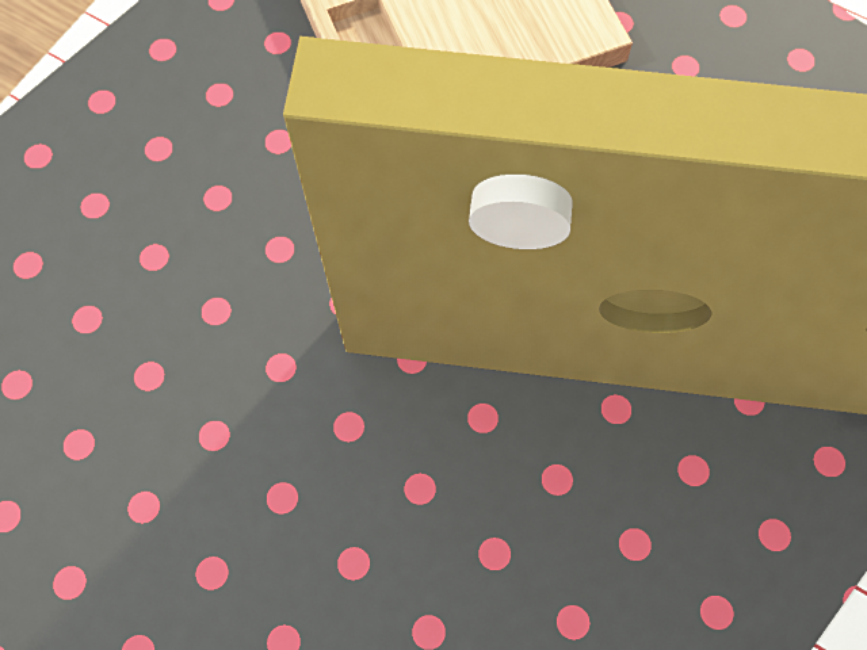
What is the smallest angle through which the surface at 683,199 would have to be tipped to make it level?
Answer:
around 90°
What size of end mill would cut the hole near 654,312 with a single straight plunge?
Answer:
around 0.032 m
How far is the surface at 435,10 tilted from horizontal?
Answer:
around 0°
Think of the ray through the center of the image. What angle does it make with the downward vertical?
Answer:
around 21°
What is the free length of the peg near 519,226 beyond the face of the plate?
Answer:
around 0.007 m
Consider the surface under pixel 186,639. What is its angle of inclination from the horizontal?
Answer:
around 0°
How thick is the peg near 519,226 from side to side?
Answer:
around 0.024 m
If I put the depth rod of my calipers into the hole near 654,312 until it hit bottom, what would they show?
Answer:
around 0.006 m
